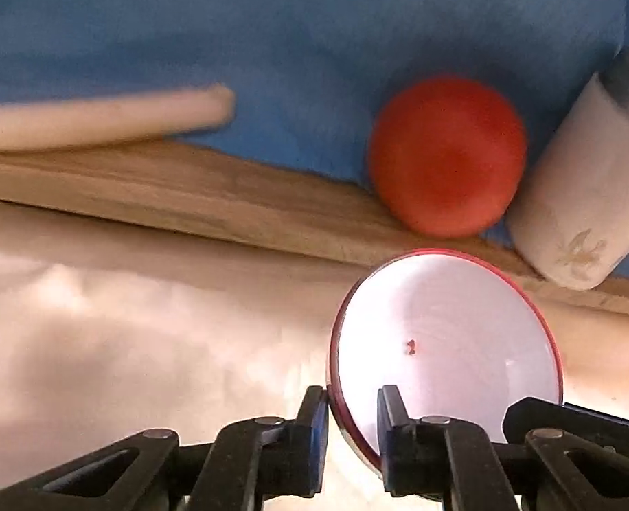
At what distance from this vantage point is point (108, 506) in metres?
0.066

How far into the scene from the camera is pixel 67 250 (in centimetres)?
24.1

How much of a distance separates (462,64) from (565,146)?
0.194 feet

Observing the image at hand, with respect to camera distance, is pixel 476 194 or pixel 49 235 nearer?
pixel 476 194

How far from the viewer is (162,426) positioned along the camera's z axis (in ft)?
0.659

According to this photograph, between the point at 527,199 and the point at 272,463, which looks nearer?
the point at 272,463

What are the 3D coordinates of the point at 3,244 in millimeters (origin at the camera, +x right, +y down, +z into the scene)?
(-163, -7, 234)

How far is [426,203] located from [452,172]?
0.017m

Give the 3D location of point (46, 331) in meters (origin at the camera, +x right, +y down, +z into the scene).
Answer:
(-0.124, 0.033, 0.212)

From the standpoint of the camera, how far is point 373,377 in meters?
0.164

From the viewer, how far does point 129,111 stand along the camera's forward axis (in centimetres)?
20.8

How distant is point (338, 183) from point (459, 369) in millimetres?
105

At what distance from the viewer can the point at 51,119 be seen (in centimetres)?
19.4

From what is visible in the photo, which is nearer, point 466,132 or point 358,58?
point 466,132

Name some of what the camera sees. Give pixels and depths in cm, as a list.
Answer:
- wooden board [183,195]: 21.0 cm
- red ball-like fruit [448,157]: 20.2 cm
- pale rod [18,123]: 18.9 cm

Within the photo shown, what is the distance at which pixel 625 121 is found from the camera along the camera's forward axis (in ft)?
0.585

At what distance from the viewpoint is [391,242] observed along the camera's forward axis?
22.2cm

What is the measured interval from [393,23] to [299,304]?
0.466ft
